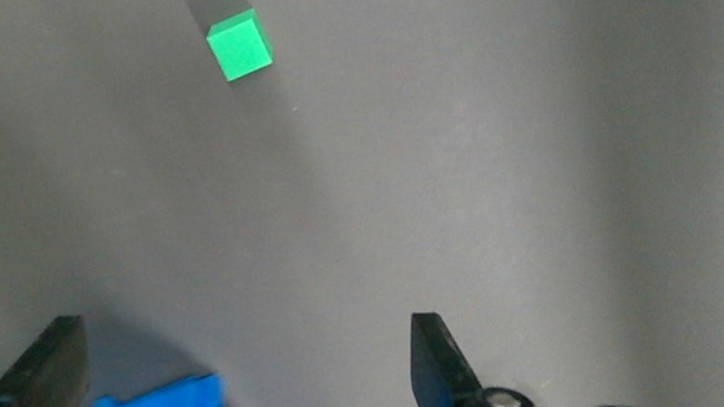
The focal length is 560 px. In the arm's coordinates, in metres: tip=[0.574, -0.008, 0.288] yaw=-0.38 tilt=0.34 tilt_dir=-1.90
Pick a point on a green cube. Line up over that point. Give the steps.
Green cube: at (240, 48)
Going straight down, the gripper lands at: (263, 63)
Error right in the image ~ -0.016 m
Error up in the image ~ 0.022 m
Image right, in the arm's axes = (cos(yaw), sin(yaw)) = (cos(-0.38), sin(-0.38)) = (0.929, -0.371)
Image up, in the arm's axes = (-sin(yaw), cos(yaw)) = (0.371, 0.929)
Move = error right * image right + error up * image up = -0.016 * (0.929, -0.371) + 0.022 * (0.371, 0.929) = (-0.007, 0.026) m
New position = tip + move = (0.574, -0.008) + (-0.007, 0.026) = (0.567, 0.018) m
Length of the move = sqrt((-0.007)**2 + 0.026**2) = 0.027 m
Lined up to begin with (within 0.02 m)? 0.027 >= 0.02, so no
